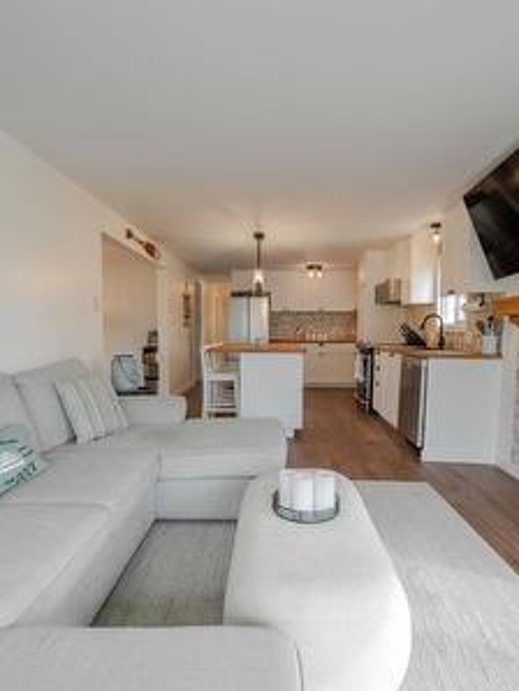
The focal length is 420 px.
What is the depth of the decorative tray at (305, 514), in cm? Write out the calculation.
Opposite edges: (271, 507), (339, 512)
True size ≈ 24.1 cm
Size in pixels = √((339 − 271)² + (512 − 507)²) = 68 px
Distance = focal length × true size ÷ size in pixels = 420 × 24.1 ÷ 68 = 148.9 cm
